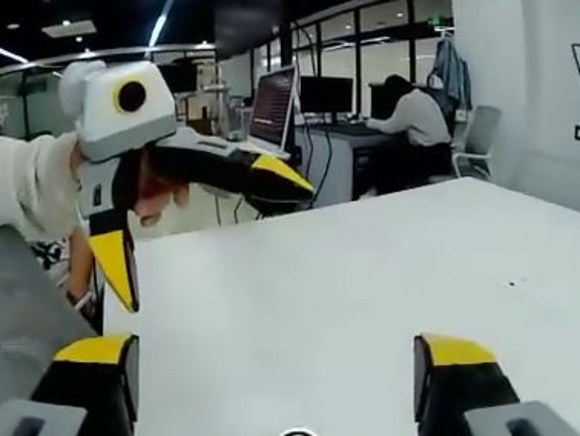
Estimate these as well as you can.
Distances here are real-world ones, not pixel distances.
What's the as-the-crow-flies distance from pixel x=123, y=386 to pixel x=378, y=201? I'd say 810 millimeters.
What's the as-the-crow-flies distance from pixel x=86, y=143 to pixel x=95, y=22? I'd say 5347 millimeters.
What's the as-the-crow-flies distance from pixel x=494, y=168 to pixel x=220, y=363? I'd say 2419 millimeters.
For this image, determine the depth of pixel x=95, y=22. Roughly 3674 millimeters from the viewpoint.
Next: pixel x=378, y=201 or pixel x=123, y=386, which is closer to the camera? pixel x=123, y=386
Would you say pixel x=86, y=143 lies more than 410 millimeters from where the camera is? no
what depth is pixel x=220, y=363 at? Maybe 337 millimeters.
